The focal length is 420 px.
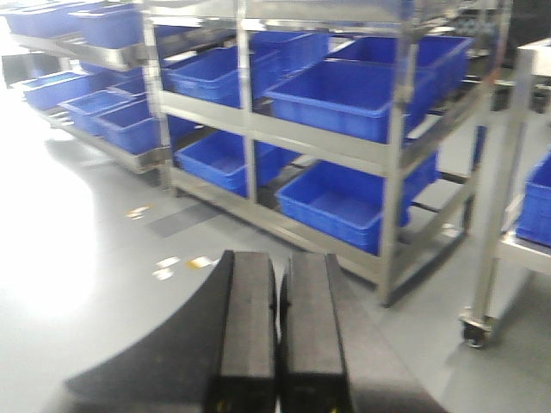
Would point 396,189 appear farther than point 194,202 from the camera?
No

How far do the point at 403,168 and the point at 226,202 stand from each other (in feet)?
2.914

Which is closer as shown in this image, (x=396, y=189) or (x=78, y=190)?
(x=396, y=189)

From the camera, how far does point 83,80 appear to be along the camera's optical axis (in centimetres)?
323.8

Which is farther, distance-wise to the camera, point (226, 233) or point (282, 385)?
point (226, 233)

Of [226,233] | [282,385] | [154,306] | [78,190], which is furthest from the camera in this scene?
[78,190]

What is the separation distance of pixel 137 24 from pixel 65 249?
3.658ft

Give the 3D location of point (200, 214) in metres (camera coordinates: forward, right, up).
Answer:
(2.083, -0.310, -0.130)

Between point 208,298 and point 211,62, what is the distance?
2.101m

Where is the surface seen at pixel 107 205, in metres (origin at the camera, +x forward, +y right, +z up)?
(2.185, -0.796, -0.087)

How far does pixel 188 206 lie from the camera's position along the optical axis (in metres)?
2.162

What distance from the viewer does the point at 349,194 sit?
5.984 feet

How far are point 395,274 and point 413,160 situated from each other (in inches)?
15.88

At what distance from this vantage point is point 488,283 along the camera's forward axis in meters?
1.231

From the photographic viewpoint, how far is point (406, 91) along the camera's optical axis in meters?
1.176

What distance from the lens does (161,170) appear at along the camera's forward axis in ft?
7.524

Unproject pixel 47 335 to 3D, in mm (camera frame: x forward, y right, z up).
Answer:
(1354, -677, -465)

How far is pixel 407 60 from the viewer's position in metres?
1.146

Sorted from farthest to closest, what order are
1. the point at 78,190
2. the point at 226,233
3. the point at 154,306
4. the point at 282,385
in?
the point at 78,190
the point at 226,233
the point at 154,306
the point at 282,385

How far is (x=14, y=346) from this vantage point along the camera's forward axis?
1.314 m

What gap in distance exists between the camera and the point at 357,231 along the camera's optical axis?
4.768 feet

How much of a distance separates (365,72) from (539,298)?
101.0cm

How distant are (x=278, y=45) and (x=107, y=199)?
3.856 ft
